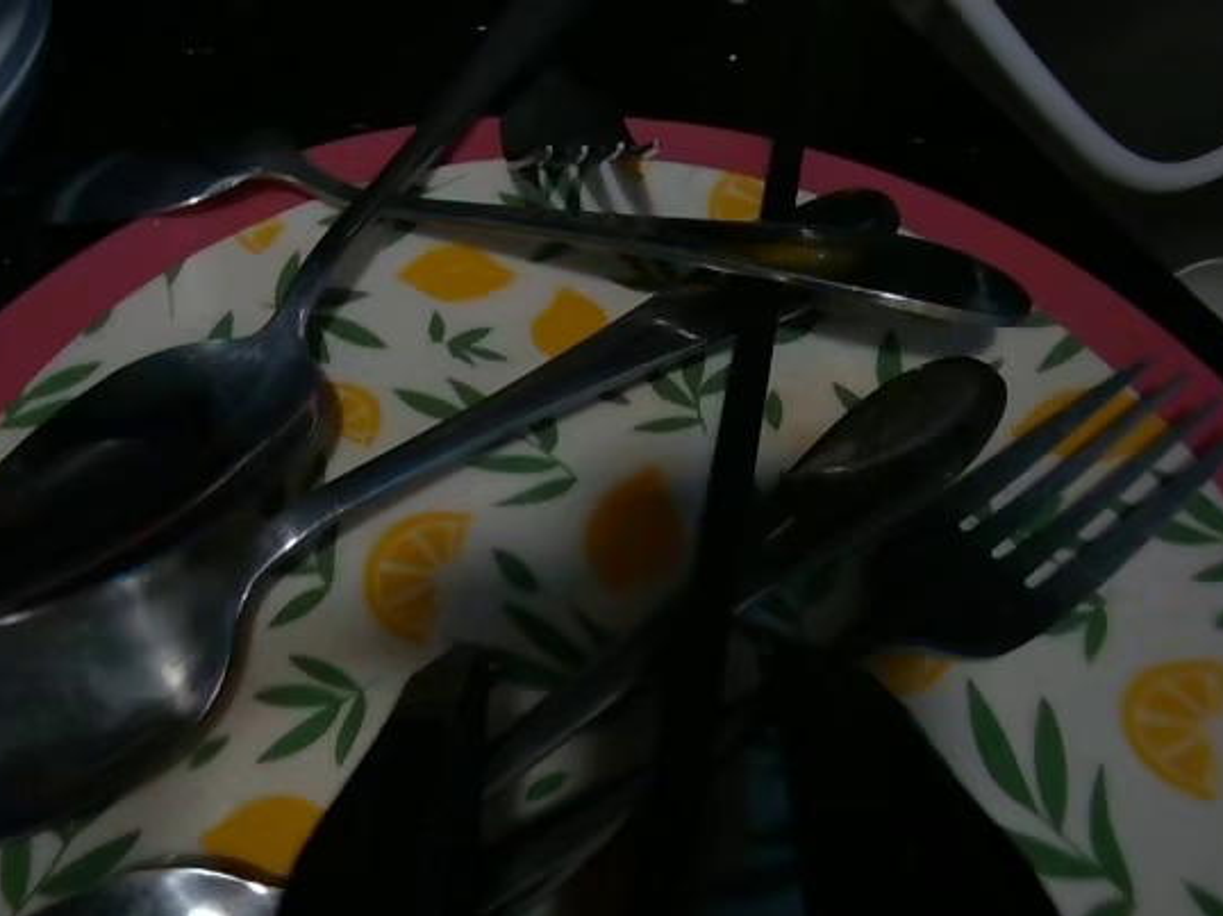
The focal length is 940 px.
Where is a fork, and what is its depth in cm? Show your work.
Pixel: (971, 578)
Edges: (985, 464), (1089, 594)
Apparent size = √((1089 − 985)² + (594 − 464)²) = 166 px
Physical size ≈ 2.2 cm
Distance = focal length × physical size ÷ apparent size = 940 × 2.2 ÷ 166 = 12.5 cm
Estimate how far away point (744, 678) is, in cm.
10.9
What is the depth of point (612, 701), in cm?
10.8
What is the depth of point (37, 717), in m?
0.11
